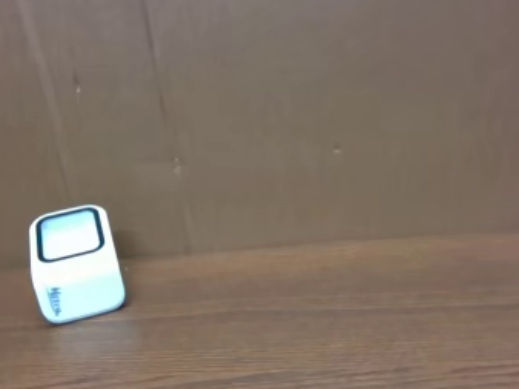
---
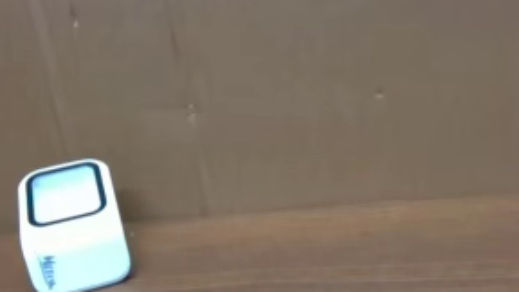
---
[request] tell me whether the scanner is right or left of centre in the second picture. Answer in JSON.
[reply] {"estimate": "left"}
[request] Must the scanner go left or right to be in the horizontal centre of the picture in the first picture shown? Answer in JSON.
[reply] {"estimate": "right"}
